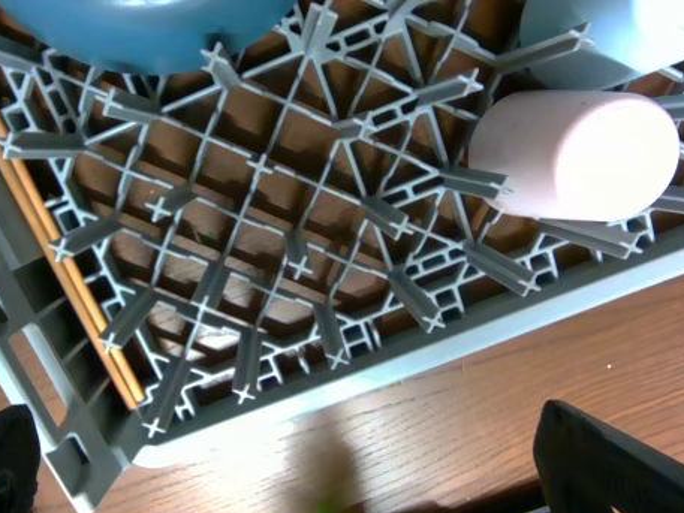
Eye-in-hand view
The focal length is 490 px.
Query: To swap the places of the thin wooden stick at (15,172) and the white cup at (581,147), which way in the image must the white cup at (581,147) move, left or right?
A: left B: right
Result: A
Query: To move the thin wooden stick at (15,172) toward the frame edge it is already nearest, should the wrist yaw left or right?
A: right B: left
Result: A
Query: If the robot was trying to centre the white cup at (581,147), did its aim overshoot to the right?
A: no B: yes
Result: A
